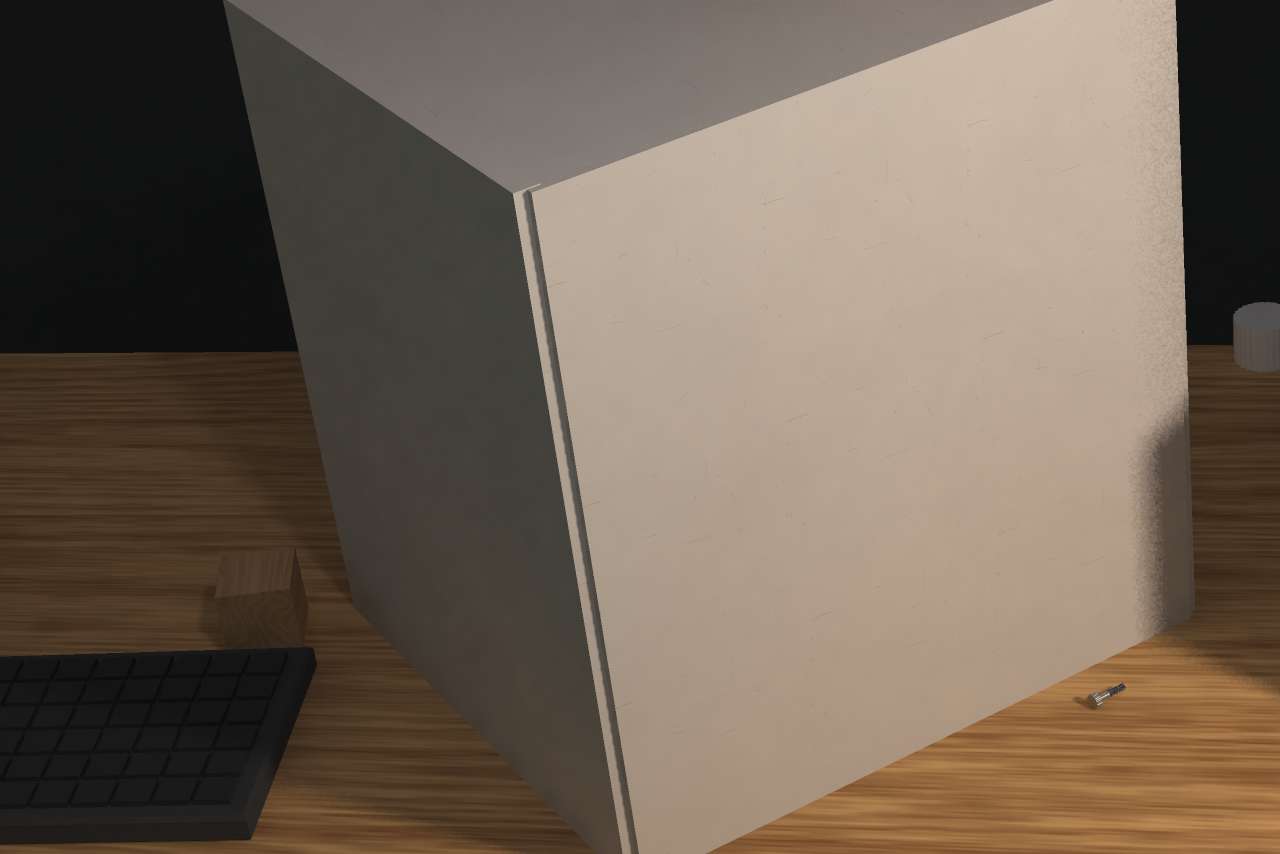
Operator: Estimate the distance that separates the bolt located at 1098,699 and the surface at 463,185.
Robot: The direct distance between the bolt located at 1098,699 and the surface at 463,185 works out to 0.39 m.
Operator: What distance separates the surface at 1045,632 from the surface at 1201,144?
Robot: A straight line from the surface at 1045,632 to the surface at 1201,144 would be 0.58 m long.
Operator: Which is the more faraway one, the bolt located at 1098,699 or the surface at 463,185?
Robot: Of the bolt located at 1098,699 and the surface at 463,185, the more remote from the camera is the bolt located at 1098,699.
Operator: Is it the case that the surface at 1201,144 lies farther from the camera than the surface at 626,794?
Robot: yes
Operator: Camera distance of the surface at 853,847?
Robot: The distance from the camera to the surface at 853,847 is 1.18 m.
Operator: distance the surface at 1103,585 and the surface at 853,847
Robot: A straight line from the surface at 1103,585 to the surface at 853,847 would be 0.17 m long.
Operator: Let me know whether the surface at 153,434 is farther from the camera than 0.7 m.
Robot: yes
